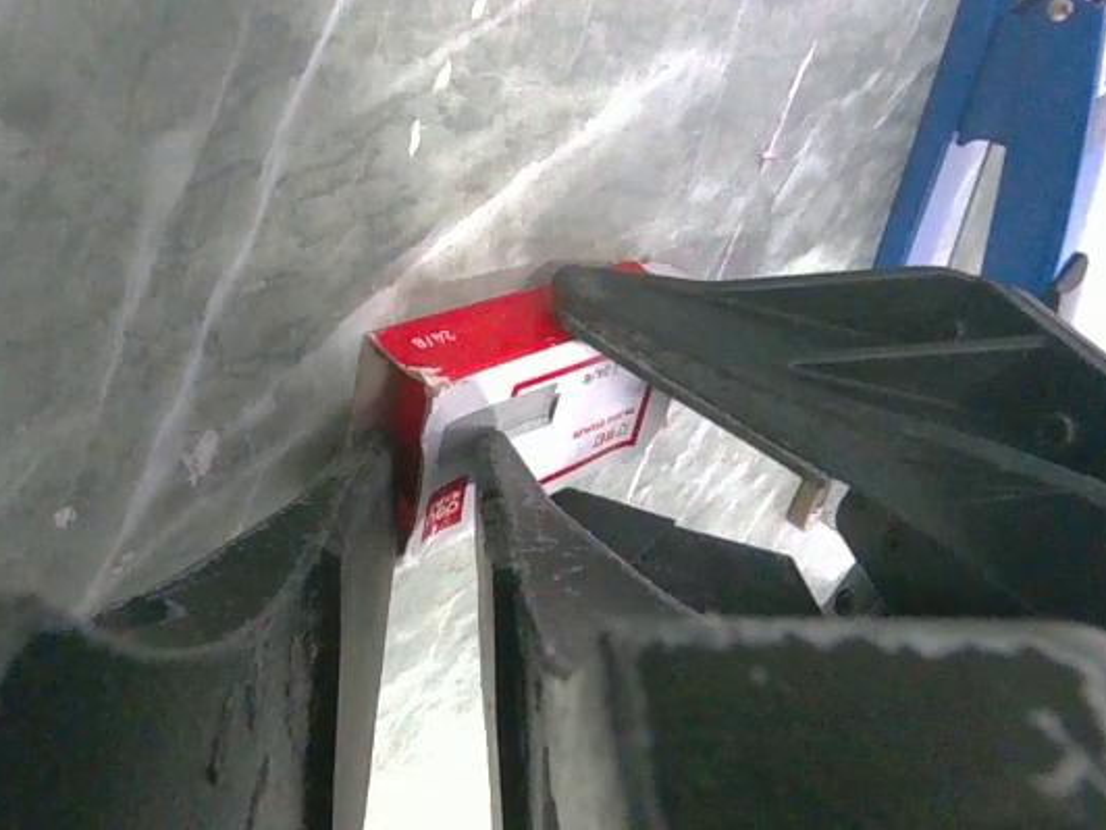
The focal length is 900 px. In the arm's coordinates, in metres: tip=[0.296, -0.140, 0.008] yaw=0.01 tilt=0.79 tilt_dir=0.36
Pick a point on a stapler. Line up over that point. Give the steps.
Stapler: at (1025, 102)
Spot straight below the gripper: (403, 418)
Gap right in the picture: about 0.202 m
Gap up in the picture: about 0.009 m
Picture right, in the arm's axes = (cos(yaw), sin(yaw)) = (cos(0.01), sin(0.01)) = (1.000, 0.010)
Picture up, in the arm's axes = (-sin(yaw), cos(yaw)) = (-0.010, 1.000)
Move = gap right * picture right + gap up * picture up = 0.202 * (1.000, 0.010) + 0.009 * (-0.010, 1.000) = (0.202, 0.011) m
Target = tip + move = (0.296, -0.140) + (0.202, 0.011) = (0.498, -0.129) m
Length of the move = sqrt(0.202^2 + 0.011^2) = 0.202 m
Already lined up (within 0.02 m)? 0.202 >= 0.02, so no
